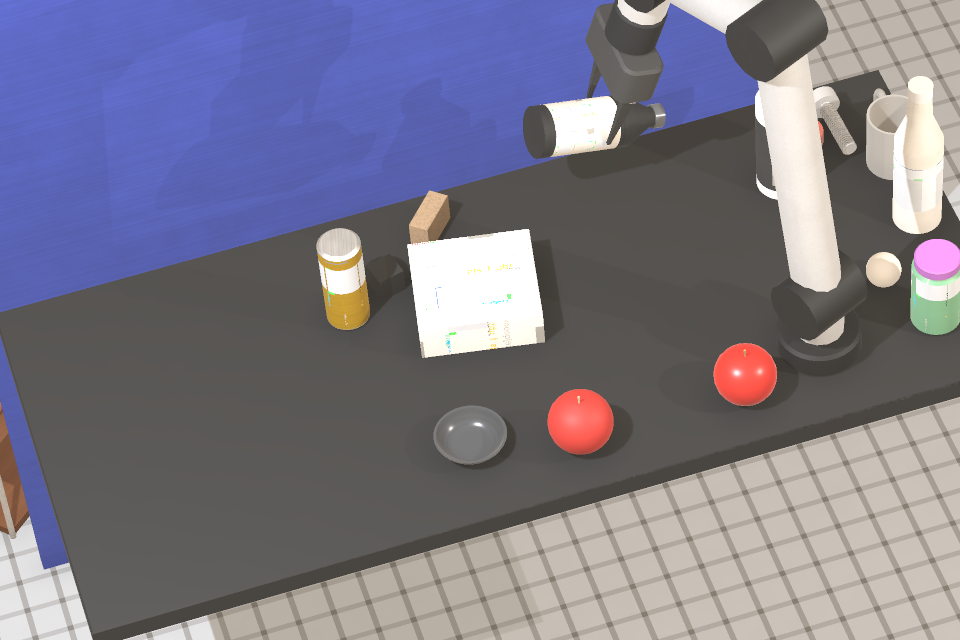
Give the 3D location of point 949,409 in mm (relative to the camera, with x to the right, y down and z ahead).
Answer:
(689, 131, 5654)

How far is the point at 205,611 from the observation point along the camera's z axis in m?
4.435

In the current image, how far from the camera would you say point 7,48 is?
15.771 feet

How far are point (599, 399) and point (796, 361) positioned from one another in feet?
0.821

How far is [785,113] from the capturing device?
4310 mm

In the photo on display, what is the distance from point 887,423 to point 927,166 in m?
1.082

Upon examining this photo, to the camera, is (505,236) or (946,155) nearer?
(505,236)

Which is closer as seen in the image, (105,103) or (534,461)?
(534,461)

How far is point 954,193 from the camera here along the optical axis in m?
5.928

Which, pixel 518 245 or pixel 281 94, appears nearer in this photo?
pixel 518 245

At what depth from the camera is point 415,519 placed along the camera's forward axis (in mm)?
4475

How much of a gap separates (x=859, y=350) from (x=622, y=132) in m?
0.401

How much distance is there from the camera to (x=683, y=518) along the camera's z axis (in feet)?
18.231

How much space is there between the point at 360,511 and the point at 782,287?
1.830 ft

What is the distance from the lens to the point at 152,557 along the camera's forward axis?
4465mm

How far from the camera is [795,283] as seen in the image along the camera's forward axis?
4.496m

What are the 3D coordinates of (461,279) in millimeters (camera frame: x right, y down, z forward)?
(-22, -49, 4641)
